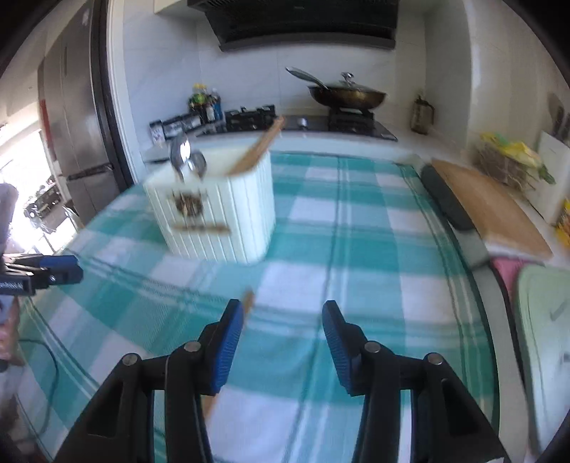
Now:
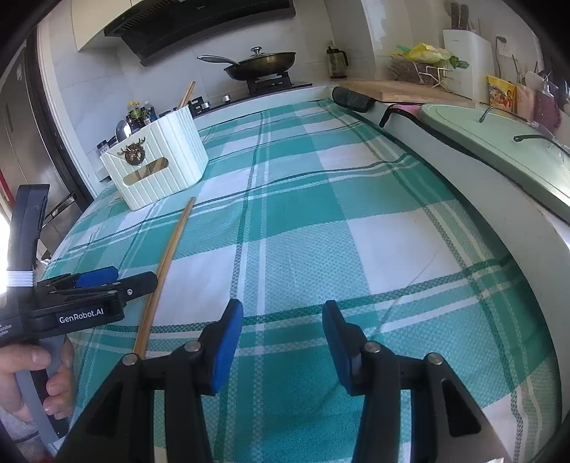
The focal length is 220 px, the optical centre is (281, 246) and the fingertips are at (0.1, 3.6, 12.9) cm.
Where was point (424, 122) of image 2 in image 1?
[511, 305]
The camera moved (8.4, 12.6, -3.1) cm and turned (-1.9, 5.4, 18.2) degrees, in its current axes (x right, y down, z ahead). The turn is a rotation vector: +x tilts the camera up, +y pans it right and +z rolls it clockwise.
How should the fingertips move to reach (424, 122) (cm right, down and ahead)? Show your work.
Same point in image 1: (511, 305)
Lens distortion: too large to triangulate
Depth by eye ≈ 17.0 cm
Right of the camera ≈ 15.3 cm
Down from the camera ≈ -13.3 cm
From the fingertips = (right, down, depth) − fingertips = (15.3, -13.3, 17.0) − (0.1, 3.6, 12.9) = (15.2, -16.9, 4.1) cm
Between the fingers? no
